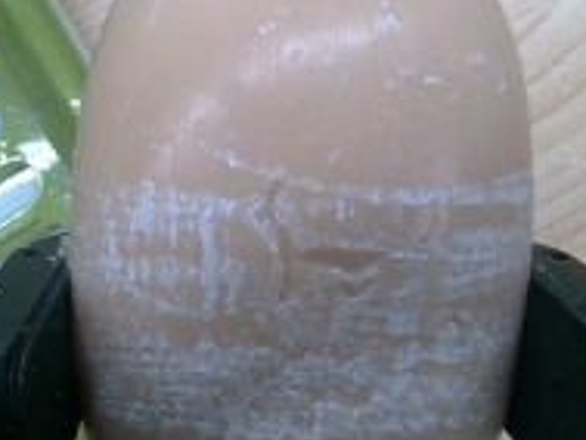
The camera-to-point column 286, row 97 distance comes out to 6.9 centimeters.
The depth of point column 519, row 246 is 7.8 centimeters.
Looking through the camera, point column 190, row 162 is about 6.8 centimeters away.
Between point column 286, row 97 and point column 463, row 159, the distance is 1.9 centimeters.
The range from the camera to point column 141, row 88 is 7.1 centimeters.
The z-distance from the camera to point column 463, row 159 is 7.2 centimeters.
